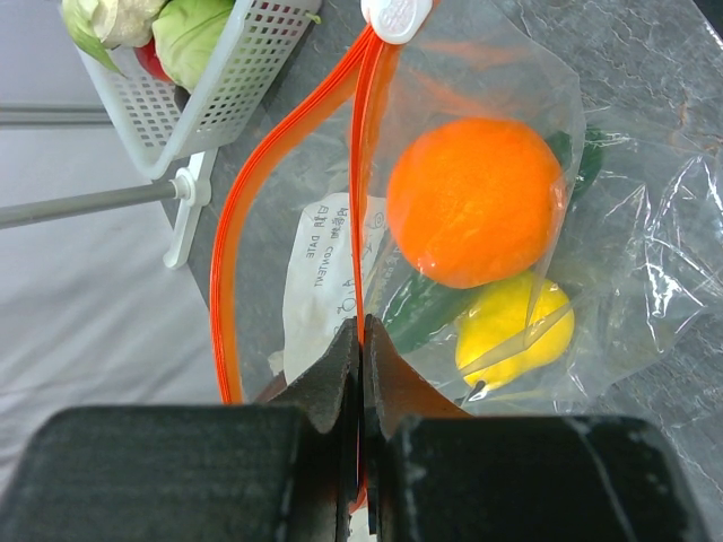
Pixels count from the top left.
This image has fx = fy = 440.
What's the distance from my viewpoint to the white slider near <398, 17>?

11.0 centimetres

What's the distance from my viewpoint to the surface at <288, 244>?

52.6 centimetres

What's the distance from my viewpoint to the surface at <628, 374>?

28.8 centimetres

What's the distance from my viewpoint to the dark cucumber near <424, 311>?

24.8 centimetres

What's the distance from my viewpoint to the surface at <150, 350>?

68.3 centimetres

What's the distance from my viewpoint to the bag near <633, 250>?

26.9 centimetres

